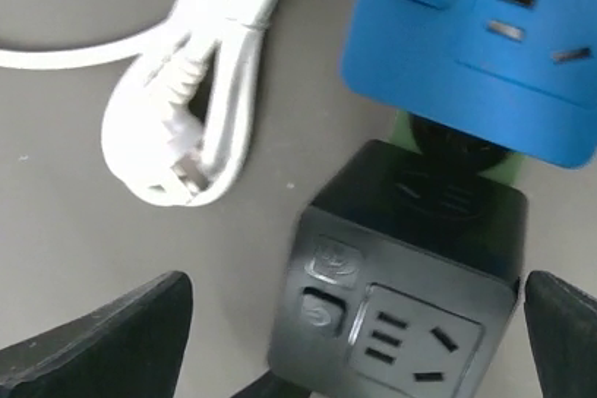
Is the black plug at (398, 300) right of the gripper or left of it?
Right
